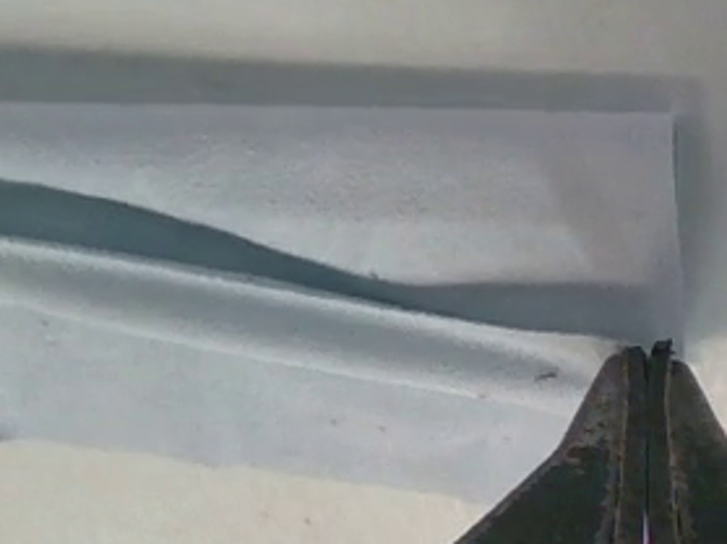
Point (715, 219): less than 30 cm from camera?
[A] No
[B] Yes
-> [B] Yes
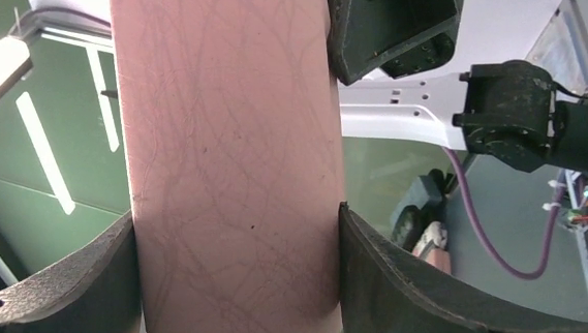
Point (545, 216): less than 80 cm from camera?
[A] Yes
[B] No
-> [A] Yes
